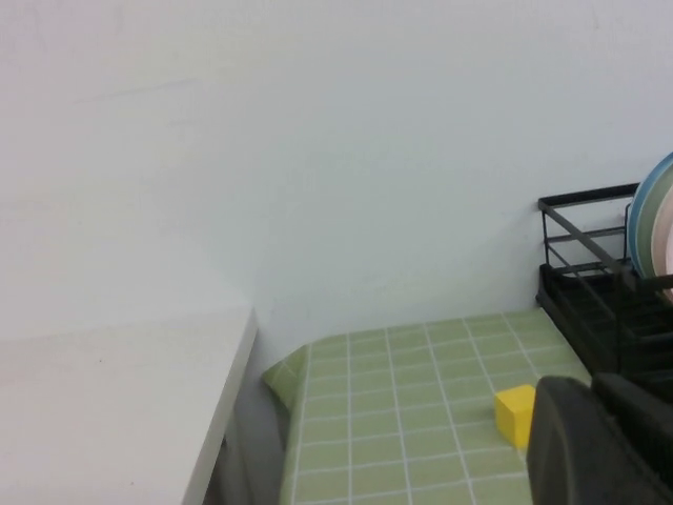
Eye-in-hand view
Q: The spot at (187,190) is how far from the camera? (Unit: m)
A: ~0.814 meters
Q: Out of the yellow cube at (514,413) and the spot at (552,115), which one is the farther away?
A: The spot at (552,115)
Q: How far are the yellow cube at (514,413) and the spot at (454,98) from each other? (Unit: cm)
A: ~38.4 centimeters
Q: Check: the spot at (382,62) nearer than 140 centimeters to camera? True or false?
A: True
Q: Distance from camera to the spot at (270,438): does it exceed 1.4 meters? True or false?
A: False
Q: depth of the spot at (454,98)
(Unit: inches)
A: ~29.8 inches
